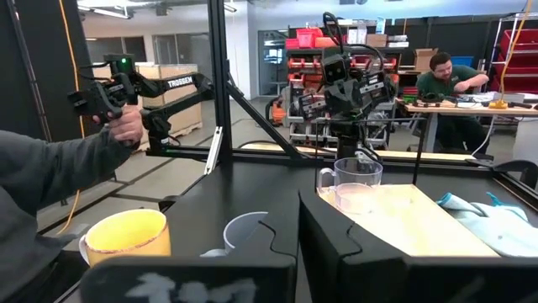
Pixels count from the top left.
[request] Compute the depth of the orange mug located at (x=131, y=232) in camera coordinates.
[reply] Approximately 0.336 meters.
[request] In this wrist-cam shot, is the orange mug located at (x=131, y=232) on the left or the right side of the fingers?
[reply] That's left.
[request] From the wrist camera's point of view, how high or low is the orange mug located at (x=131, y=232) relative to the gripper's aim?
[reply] Estimate: 0.153 meters down.
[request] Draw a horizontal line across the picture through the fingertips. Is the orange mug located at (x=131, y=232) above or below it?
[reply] The orange mug located at (x=131, y=232) appears below the fingertips in the picture.
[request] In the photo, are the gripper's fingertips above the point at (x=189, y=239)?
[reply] Yes.
